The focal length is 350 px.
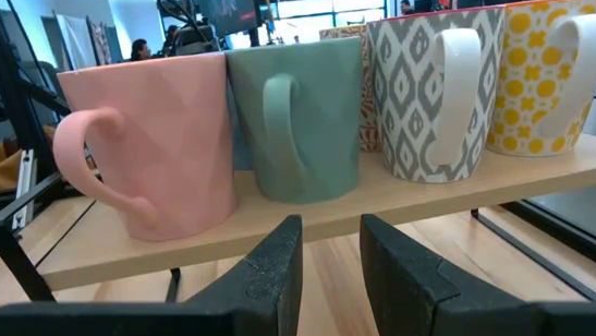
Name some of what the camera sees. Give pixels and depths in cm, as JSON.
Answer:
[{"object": "pink mug", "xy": [157, 144], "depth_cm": 18.3}, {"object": "grey-green mug", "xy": [294, 122], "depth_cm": 20.3}]

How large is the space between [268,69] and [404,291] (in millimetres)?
150

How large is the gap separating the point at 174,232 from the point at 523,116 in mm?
243

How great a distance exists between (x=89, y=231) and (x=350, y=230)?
0.16m

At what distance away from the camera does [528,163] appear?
9.78 inches

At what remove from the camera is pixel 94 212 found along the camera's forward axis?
0.825 ft

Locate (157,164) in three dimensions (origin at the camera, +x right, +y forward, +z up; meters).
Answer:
(-0.074, 0.187, 0.002)

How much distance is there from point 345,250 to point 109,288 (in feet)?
0.91

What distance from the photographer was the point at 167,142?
185mm

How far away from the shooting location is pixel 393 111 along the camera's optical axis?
22.9 cm

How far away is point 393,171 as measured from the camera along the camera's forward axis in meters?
0.26

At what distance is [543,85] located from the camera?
23.0cm

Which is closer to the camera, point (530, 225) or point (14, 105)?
point (530, 225)

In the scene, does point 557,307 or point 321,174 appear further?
point 321,174

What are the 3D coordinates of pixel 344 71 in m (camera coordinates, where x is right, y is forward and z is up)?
(0.027, 0.204, 0.056)

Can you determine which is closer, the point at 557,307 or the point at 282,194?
the point at 557,307

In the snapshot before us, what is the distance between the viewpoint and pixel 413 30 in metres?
0.20

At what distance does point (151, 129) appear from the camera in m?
0.18
